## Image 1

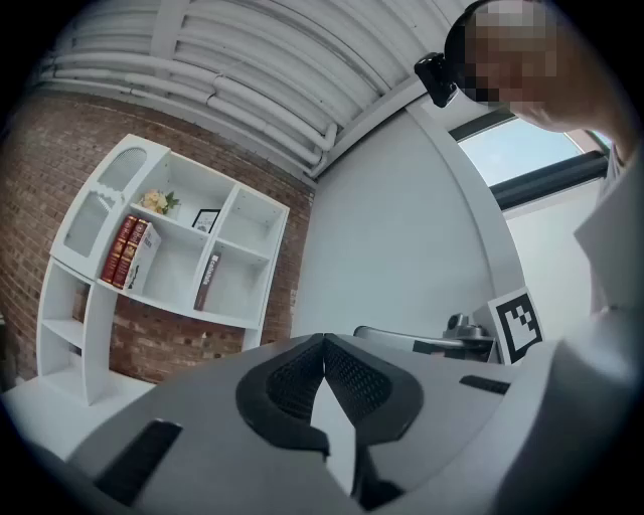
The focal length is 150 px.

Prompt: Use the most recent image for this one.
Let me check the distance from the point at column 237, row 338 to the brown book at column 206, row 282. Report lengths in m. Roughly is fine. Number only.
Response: 0.46

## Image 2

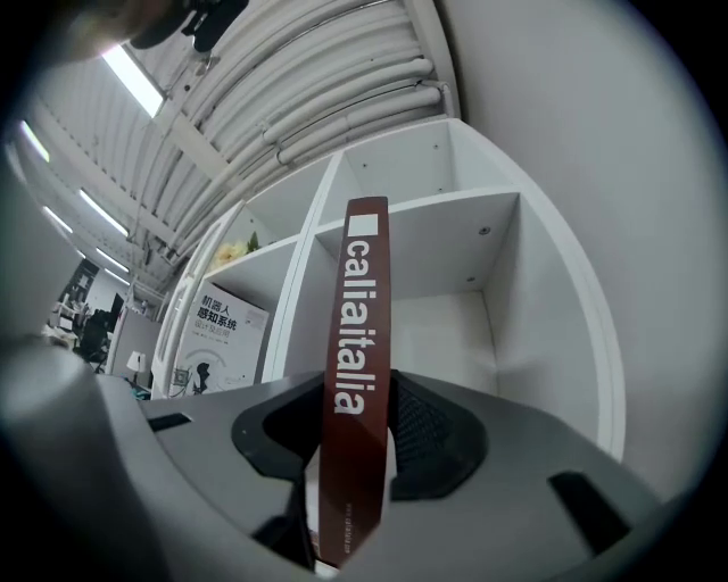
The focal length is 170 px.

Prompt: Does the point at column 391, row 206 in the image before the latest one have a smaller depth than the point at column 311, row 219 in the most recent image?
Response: No.

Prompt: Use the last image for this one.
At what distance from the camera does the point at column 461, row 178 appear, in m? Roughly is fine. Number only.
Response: 0.33

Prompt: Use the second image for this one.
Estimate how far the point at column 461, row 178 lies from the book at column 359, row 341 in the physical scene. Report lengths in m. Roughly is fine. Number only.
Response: 0.43

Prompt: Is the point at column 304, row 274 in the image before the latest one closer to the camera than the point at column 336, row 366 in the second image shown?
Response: No.

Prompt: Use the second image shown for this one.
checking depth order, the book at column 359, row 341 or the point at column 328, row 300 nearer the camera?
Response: book at column 359, row 341

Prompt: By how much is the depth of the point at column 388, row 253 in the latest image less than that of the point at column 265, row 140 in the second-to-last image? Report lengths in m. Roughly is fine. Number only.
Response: 0.90

